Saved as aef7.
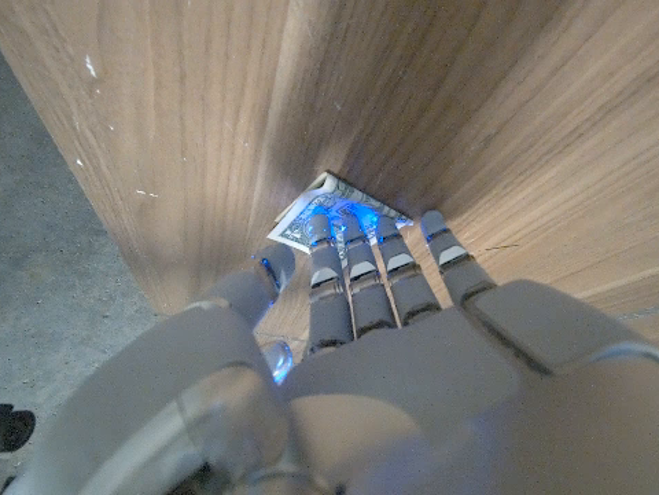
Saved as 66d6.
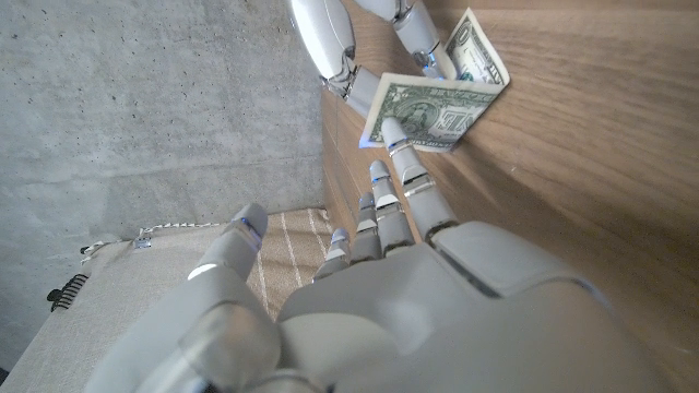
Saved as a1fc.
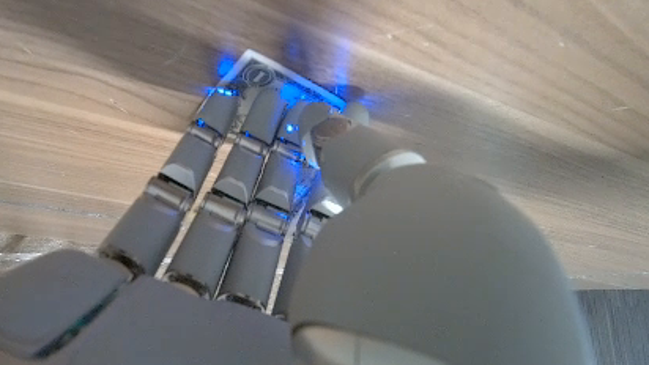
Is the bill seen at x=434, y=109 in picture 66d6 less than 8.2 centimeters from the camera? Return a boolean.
False
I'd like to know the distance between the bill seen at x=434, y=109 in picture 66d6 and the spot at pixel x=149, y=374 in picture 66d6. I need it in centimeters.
Straight line: 18.2 centimeters.
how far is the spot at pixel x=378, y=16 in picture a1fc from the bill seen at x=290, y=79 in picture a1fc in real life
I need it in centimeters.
Looks like 3.8 centimeters.
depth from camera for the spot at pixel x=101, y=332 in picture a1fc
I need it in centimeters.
5.5 centimeters from the camera.
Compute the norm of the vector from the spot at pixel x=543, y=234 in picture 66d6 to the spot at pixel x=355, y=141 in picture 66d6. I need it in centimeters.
Looks like 39.7 centimeters.
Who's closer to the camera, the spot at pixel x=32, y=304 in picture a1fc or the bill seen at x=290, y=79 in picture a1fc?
Looks like the spot at pixel x=32, y=304 in picture a1fc.
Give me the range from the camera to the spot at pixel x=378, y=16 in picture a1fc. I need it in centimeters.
I'd say 12.8 centimeters.
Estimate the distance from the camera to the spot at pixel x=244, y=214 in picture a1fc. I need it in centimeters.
It's roughly 11.0 centimeters from the lens.
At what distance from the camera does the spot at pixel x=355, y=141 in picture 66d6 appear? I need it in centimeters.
The depth is 51.0 centimeters.
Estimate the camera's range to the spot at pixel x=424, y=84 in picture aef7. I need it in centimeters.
About 12.0 centimeters.
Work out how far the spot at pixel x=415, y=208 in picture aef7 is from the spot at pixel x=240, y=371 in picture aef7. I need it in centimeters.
Roughly 15.2 centimeters.
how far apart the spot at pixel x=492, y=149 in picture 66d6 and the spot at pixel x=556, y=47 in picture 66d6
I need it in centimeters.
The distance is about 6.3 centimeters.
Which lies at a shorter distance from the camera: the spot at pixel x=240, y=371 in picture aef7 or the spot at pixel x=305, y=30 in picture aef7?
The nearer one is the spot at pixel x=240, y=371 in picture aef7.
